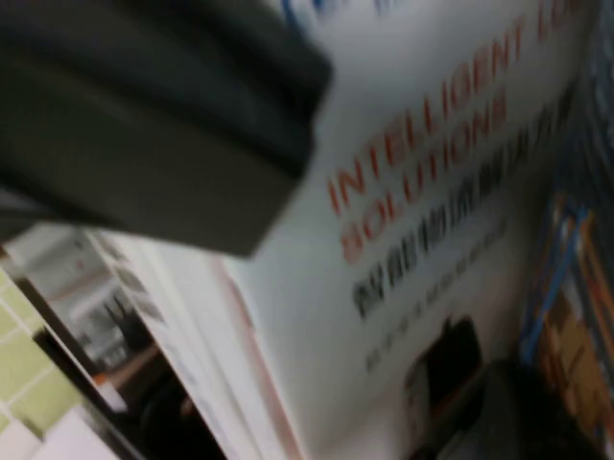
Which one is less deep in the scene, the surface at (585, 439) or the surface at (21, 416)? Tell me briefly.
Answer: Closer: the surface at (585, 439)
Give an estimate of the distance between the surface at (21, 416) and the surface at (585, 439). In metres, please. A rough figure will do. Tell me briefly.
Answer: About 0.35 metres, straight-line.
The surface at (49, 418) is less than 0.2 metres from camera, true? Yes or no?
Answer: No
